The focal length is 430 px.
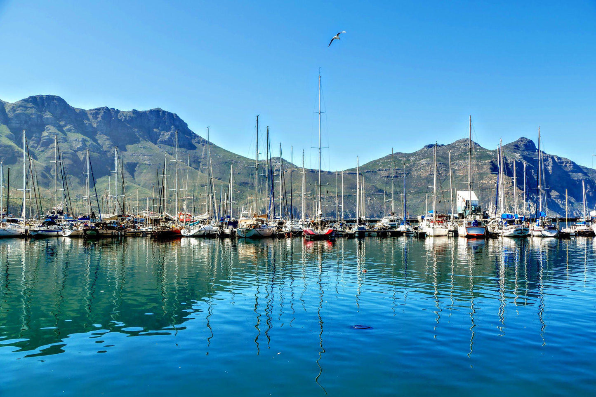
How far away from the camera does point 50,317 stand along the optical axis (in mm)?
20688

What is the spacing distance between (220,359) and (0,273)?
101 ft

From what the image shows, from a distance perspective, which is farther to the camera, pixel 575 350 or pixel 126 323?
pixel 126 323

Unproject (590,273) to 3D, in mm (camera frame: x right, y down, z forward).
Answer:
(25320, 6500, 37312)

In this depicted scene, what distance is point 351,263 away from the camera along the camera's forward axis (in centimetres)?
4534

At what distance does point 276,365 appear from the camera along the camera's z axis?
14.4 meters

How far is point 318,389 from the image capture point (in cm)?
1243

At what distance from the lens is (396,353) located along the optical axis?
15.4 m

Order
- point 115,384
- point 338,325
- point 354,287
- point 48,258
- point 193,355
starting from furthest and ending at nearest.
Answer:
point 48,258 > point 354,287 > point 338,325 > point 193,355 > point 115,384

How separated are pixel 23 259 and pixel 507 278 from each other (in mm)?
49009

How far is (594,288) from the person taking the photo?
29438mm

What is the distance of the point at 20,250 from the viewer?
59031 millimetres

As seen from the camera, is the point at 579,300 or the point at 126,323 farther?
the point at 579,300

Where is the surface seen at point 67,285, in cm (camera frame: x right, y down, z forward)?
(-1600, 607, 2991)

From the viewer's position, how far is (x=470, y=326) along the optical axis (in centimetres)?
1908

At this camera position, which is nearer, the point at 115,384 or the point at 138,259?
the point at 115,384

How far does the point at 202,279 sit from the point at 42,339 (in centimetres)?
1659

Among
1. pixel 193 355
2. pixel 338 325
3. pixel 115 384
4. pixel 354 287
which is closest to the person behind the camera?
pixel 115 384

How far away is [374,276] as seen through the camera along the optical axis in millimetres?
35094

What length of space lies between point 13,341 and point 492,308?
22169mm

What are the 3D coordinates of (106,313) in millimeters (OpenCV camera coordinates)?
(-9666, 5779, 21719)

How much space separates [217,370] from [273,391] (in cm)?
248

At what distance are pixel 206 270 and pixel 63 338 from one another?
2170 cm
